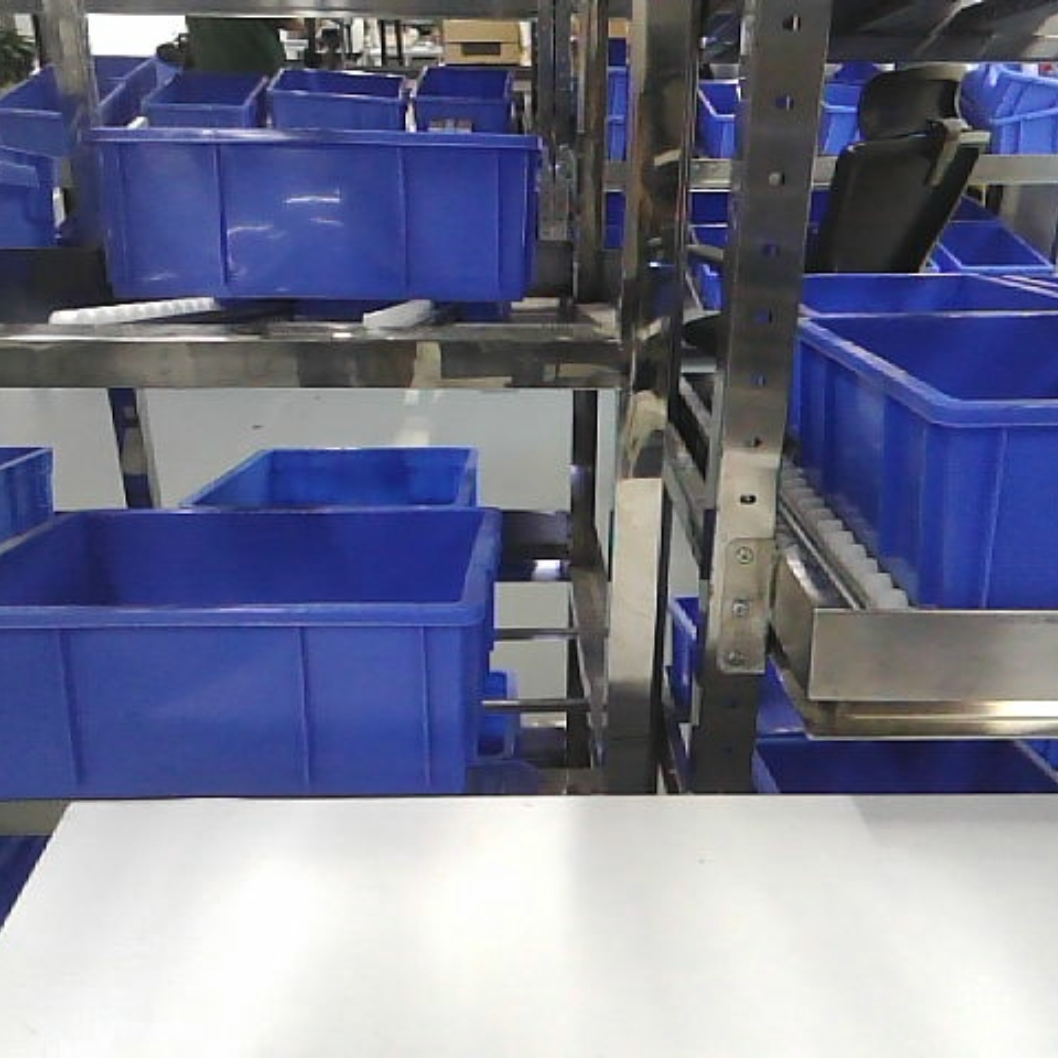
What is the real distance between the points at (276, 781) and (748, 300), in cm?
54.8
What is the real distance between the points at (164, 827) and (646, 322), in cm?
51.9
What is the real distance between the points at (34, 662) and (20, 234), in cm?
69.0
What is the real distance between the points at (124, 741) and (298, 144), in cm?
62.6
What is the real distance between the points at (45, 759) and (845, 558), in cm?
70.4
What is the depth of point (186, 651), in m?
0.887
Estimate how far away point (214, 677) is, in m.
0.893
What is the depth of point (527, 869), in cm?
77.8
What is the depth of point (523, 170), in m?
1.154
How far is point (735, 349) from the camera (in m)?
0.804
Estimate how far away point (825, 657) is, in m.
0.767
